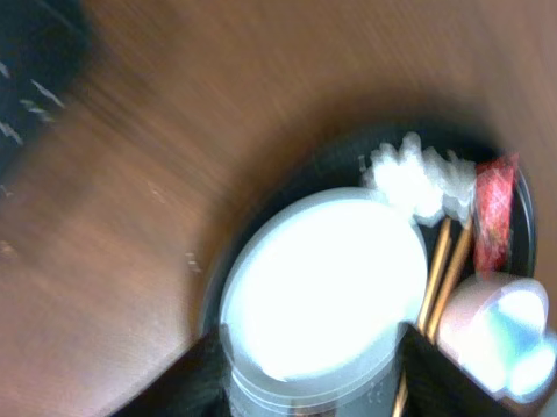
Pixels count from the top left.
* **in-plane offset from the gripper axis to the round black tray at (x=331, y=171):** 0.012 metres right; 0.031 metres down.
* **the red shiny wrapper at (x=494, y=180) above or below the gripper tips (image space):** Above.
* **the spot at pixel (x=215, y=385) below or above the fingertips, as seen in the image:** Below.
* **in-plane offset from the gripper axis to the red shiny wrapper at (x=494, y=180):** 0.158 metres right; 0.052 metres down.
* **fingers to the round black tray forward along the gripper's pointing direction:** 0.205 metres.
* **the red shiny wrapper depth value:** 0.334 metres.
